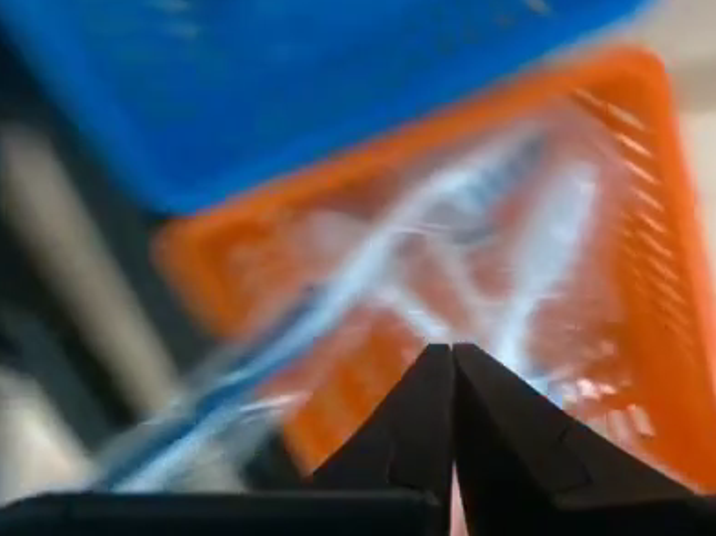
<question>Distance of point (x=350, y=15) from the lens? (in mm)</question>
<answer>167mm</answer>
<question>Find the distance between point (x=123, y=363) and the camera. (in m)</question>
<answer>0.229m</answer>
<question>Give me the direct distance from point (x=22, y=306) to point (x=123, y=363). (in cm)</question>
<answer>4.0cm</answer>
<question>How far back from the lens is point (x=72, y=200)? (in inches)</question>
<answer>7.7in</answer>
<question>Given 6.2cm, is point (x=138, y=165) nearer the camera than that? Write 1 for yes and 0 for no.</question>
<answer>0</answer>
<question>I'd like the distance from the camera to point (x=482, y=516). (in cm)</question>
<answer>8.0cm</answer>
